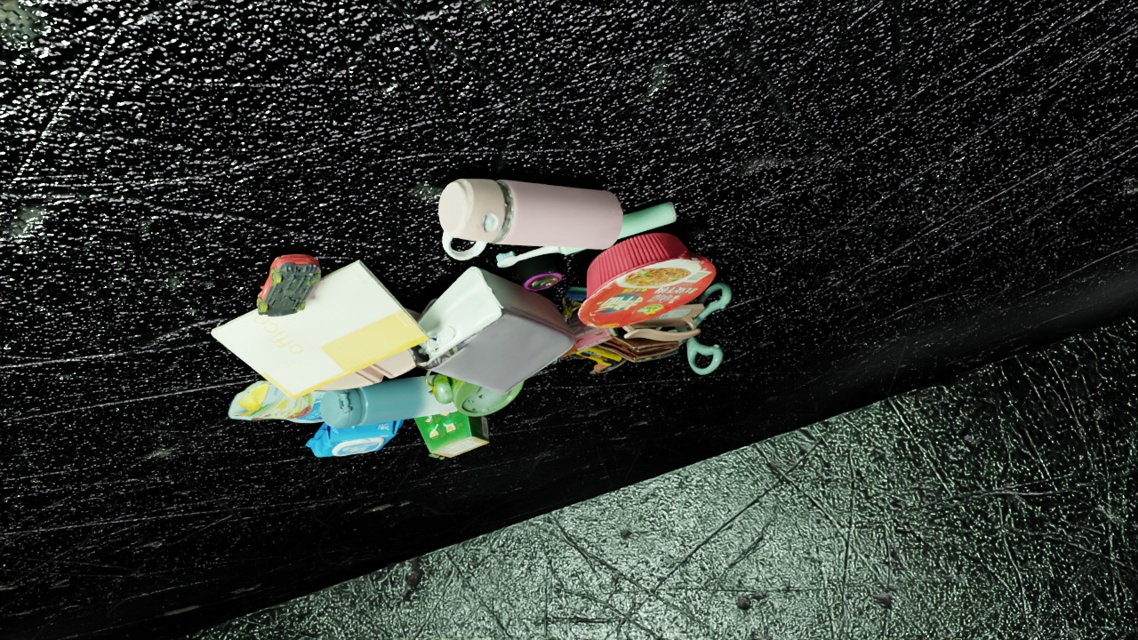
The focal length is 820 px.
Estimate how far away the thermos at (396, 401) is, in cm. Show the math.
Opposite edges: (325, 422), (453, 404)
Actual size across the view ≈ 19.6 cm
Size in the image = √((453 - 325)² + (422 - 404)²) = 129 px
Depth = focal length × actual size / size in the image = 820 × 19.6 / 129 = 124.6 cm
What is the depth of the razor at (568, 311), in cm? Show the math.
Opposite edges: (581, 287), (571, 350)
Actual size across the view ≈ 9.3 cm
Size in the image = √((581 - 571)² + (350 - 287)²) = 64 px
Depth = focal length × actual size / size in the image = 820 × 9.3 / 64 = 119.2 cm
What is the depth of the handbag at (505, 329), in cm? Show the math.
Opposite edges: (428, 306), (550, 363)
Actual size across the view ≈ 17.7 cm
Size in the image = √((550 - 428)² + (363 - 306)²) = 135 px
Depth = focal length × actual size / size in the image = 820 × 17.7 / 135 = 107.5 cm
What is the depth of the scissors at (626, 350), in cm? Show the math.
Opposite edges: (574, 346), (676, 352)
Actual size across the view ≈ 18.0 cm
Size in the image = √((676 - 574)² + (352 - 346)²) = 102 px
Depth = focal length × actual size / size in the image = 820 × 18.0 / 102 = 144.7 cm
